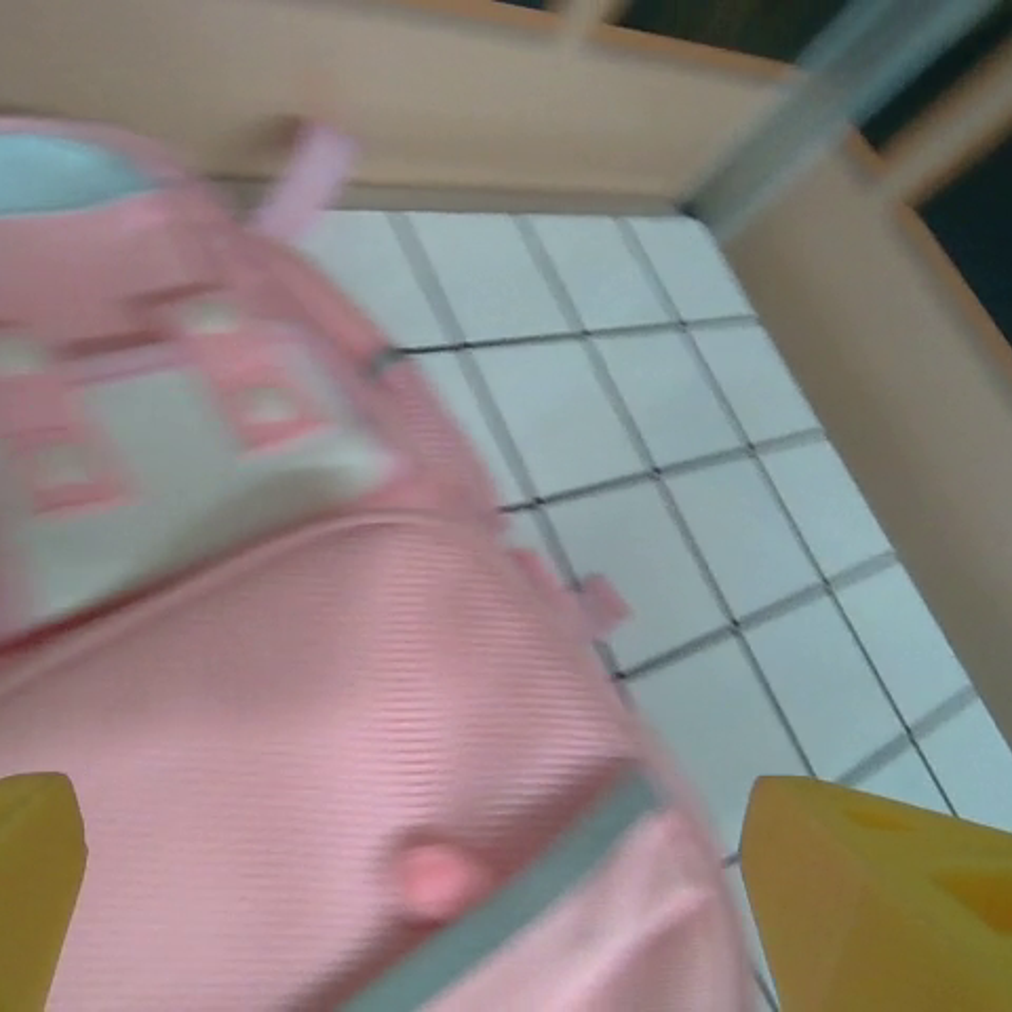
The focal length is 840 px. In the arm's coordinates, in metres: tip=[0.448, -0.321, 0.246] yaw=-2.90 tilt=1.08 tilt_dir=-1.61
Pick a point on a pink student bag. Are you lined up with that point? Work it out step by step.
Pink student bag: at (98, 504)
Going straight down, the gripper lands at: (188, 901)
Gap right in the picture ≈ -0.034 m
Gap up in the picture ≈ 0.084 m
Picture right, in the arm's axes = (cos(yaw), sin(yaw)) = (cos(-2.90), sin(-2.90)) = (-0.971, -0.239)
Picture up, in the arm's axes = (-sin(yaw), cos(yaw)) = (0.239, -0.971)
Move = gap right * picture right + gap up * picture up = -0.034 * (-0.971, -0.239) + 0.084 * (0.239, -0.971) = (0.053, -0.073) m
Target = tip + move = (0.448, -0.321) + (0.053, -0.073) = (0.501, -0.394) m
Distance to move = sqrt(0.053^2 + (-0.073)^2) = 0.090 m
Lined up (within 0.02 m)? 0.090 >= 0.02, so no
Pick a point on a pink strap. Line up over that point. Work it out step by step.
Pink strap: at (323, 159)
Going straight down, the gripper lands at: (188, 901)
Gap right in the picture ≈ 0.041 m
Gap up in the picture ≈ 0.362 m
Picture right, in the arm's axes = (cos(yaw), sin(yaw)) = (cos(-2.90), sin(-2.90)) = (-0.971, -0.239)
Picture up, in the arm's axes = (-sin(yaw), cos(yaw)) = (0.239, -0.971)
Move = gap right * picture right + gap up * picture up = 0.041 * (-0.971, -0.239) + 0.362 * (0.239, -0.971) = (0.047, -0.361) m
Target = tip + move = (0.448, -0.321) + (0.047, -0.361) = (0.495, -0.682) m
Distance to move = sqrt(0.047^2 + (-0.361)^2) = 0.364 m
Already lined up (within 0.02 m)? 0.364 >= 0.02, so no
